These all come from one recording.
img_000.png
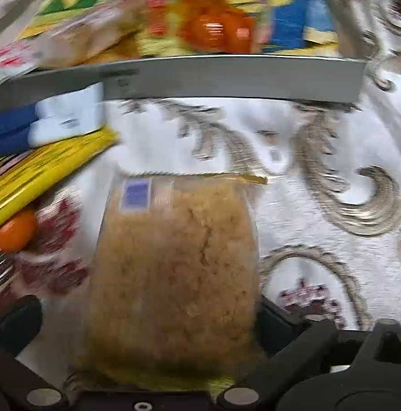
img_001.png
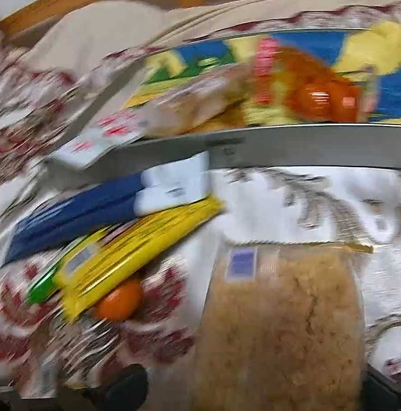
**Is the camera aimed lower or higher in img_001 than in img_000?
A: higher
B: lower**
A

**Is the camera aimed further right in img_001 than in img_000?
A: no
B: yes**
A

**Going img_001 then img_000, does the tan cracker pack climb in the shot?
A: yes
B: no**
A

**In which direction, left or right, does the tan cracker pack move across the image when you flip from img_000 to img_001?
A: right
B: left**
A

